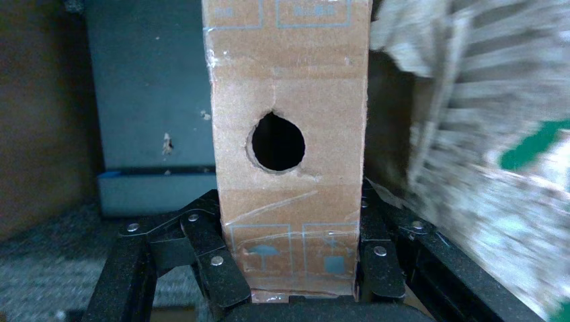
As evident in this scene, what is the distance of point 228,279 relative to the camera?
0.081 metres

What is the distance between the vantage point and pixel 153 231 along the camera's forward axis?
0.342ft

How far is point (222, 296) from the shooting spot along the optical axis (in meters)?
0.075

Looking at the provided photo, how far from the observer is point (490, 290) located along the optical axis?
79 mm
